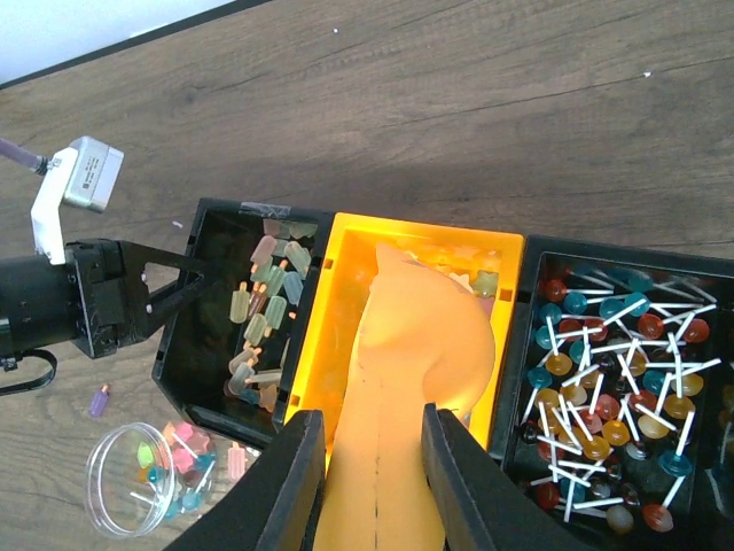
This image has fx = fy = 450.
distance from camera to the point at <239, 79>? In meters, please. 0.465 meters
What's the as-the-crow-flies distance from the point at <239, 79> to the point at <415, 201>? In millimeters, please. 248 millimeters
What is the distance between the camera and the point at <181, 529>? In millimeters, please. 388 millimeters
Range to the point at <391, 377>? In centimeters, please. 11.8 centimeters
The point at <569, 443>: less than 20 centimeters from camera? no
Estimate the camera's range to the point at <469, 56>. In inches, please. 14.5 inches
